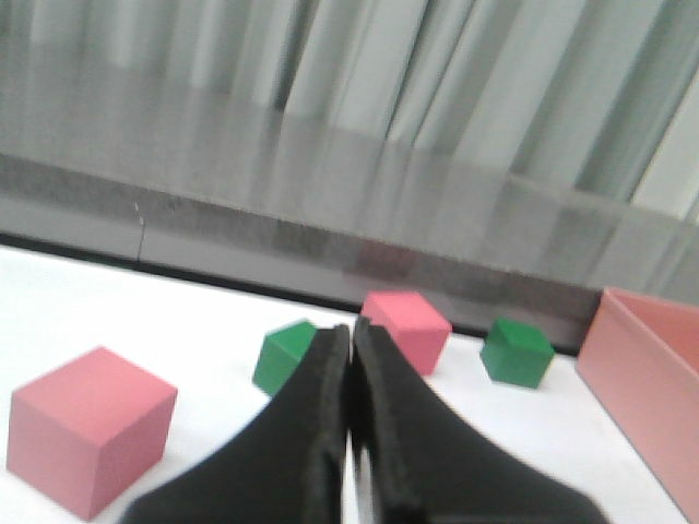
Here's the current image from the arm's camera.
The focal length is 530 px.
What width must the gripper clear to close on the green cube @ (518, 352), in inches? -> 2.5
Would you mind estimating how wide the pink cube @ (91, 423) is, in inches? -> 3.3
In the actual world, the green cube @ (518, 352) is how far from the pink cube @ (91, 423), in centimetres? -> 38.2
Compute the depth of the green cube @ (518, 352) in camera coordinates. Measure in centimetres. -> 52.1
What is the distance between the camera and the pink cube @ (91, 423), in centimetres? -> 28.2
